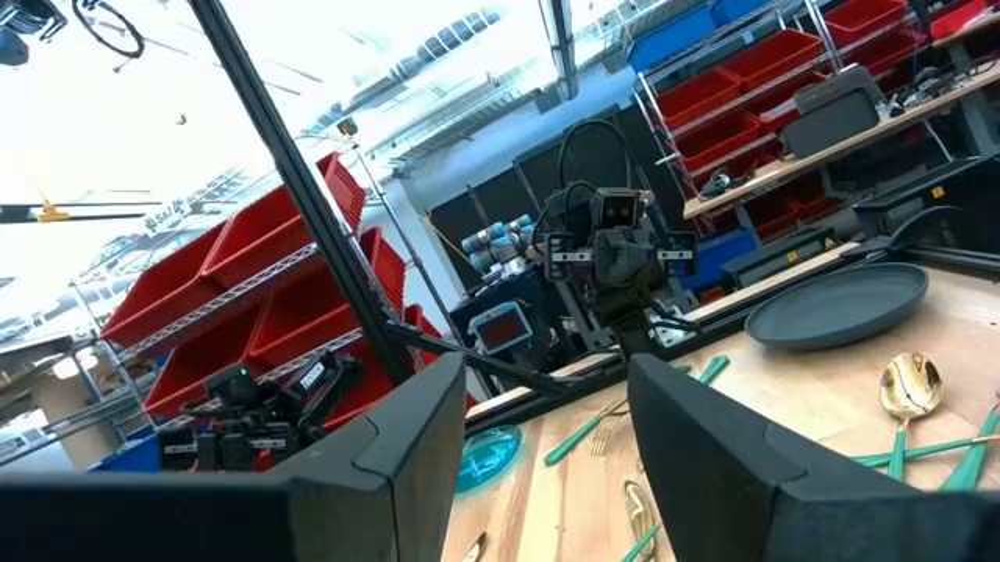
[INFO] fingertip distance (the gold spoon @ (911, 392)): 0.447 m
